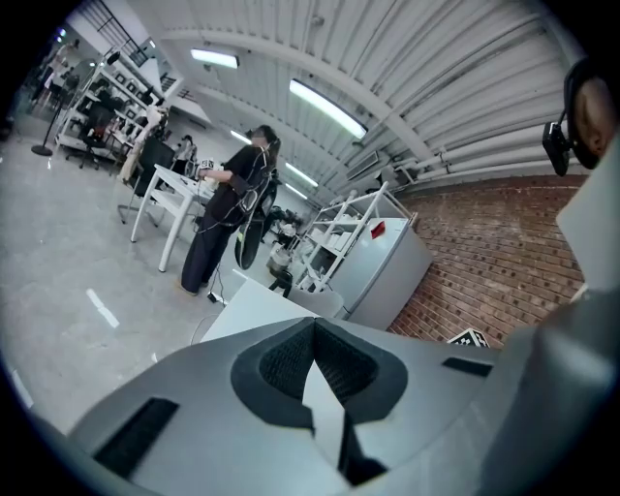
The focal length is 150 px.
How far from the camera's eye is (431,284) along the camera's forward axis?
111.3 centimetres

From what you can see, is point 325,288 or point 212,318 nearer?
point 212,318

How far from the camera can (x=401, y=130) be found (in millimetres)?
1393

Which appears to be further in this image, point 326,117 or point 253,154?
point 326,117

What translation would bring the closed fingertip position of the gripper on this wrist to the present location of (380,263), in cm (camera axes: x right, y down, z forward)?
(50.0, 8.4, 92.3)

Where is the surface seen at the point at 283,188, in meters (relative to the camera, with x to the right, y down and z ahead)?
(-0.866, -1.730, 4.215)

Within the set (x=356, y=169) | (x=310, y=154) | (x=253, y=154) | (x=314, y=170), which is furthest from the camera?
(x=314, y=170)

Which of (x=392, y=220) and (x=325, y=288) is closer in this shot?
(x=392, y=220)

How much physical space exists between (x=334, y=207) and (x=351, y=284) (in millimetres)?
2173

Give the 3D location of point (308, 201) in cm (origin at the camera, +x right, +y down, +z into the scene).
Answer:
(-11.0, -136.0, 444.5)

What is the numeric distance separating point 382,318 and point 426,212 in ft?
4.736

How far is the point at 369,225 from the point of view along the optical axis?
57.17 inches

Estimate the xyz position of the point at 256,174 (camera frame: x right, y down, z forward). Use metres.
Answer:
(-0.406, -0.516, 0.970)

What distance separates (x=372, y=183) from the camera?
2.711 meters

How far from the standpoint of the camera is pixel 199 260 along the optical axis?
1.013 m

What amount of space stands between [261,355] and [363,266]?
1213mm

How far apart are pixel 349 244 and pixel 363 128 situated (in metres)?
1.502

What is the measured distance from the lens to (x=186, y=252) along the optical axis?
1.523 meters

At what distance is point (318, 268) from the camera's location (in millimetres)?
2117

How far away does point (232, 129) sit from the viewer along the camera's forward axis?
133.97 inches

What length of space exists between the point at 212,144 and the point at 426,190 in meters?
5.663

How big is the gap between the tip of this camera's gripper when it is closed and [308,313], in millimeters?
486

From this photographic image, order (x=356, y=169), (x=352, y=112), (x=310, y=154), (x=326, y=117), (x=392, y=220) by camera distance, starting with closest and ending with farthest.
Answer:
(x=392, y=220) < (x=352, y=112) < (x=326, y=117) < (x=356, y=169) < (x=310, y=154)

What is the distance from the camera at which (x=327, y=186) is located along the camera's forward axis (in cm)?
436.1

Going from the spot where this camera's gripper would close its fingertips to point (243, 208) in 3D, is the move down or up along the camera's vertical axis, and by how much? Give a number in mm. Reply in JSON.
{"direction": "up", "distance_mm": 321}

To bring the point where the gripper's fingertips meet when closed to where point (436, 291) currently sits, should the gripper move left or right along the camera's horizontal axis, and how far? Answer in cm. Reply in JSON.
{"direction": "right", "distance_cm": 108.6}

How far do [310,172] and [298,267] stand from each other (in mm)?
3114
